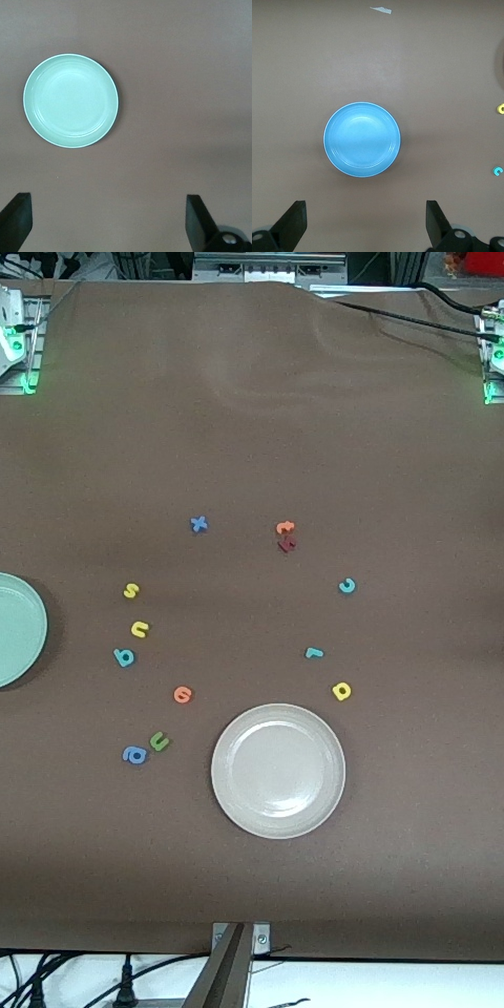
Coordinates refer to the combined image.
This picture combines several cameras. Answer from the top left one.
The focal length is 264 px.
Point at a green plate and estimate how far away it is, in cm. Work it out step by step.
Location: (70, 101)
Edge pixels: (22, 101), (118, 101)
Apparent size = 118 - 22 = 96 px
True size ≈ 20.0 cm
Depth = focal length · true size / apparent size = 264 · 20.0 / 96 = 55.0 cm
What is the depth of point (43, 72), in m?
0.550
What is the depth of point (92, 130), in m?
0.573
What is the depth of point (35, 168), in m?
0.601
